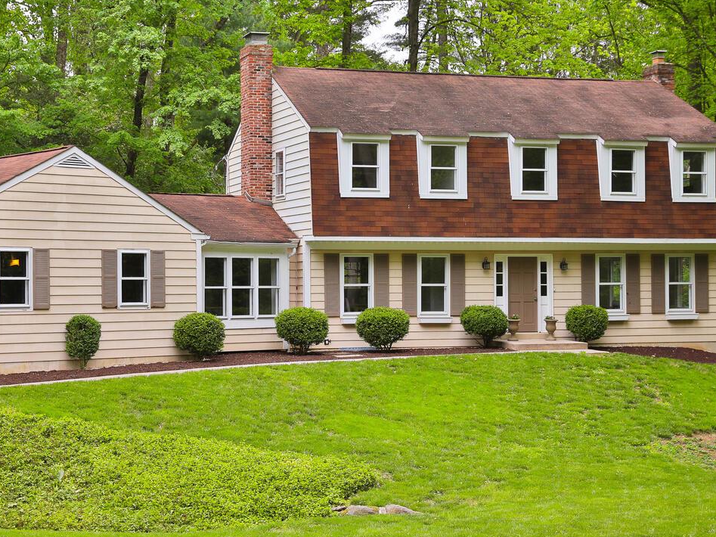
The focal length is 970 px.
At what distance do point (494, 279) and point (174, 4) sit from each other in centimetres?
1240

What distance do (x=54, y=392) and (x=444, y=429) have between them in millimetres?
7223

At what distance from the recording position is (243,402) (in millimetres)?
18189

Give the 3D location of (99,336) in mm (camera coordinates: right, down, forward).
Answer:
(-5746, 1520, 21272)

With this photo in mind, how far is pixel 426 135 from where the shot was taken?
26.0m

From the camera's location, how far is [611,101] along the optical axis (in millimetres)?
30248

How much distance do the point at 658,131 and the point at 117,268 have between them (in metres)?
16.2

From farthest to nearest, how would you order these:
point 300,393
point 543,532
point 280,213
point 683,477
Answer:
1. point 280,213
2. point 300,393
3. point 683,477
4. point 543,532

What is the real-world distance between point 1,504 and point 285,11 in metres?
27.5

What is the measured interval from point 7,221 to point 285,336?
7.23m

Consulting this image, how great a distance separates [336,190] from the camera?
25098mm

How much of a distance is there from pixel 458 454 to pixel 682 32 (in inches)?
910

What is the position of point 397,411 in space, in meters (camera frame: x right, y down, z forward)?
(0.75, 2.76, 18.80)

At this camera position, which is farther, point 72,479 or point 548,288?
point 548,288

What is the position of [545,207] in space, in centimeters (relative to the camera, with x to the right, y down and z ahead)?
(512, -167, 2710)

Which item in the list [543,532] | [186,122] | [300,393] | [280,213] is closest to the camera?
[543,532]

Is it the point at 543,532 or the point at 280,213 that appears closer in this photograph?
the point at 543,532

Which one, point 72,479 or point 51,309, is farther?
point 51,309

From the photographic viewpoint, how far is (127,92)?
3047cm

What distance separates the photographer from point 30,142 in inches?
1210

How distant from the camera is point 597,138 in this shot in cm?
2791

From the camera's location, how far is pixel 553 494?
14.2 meters

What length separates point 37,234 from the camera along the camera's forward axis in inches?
817
